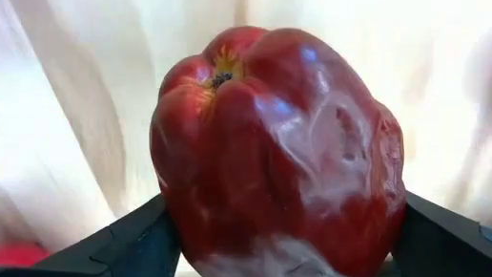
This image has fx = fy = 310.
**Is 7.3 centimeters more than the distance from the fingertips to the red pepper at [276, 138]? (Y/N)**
Y

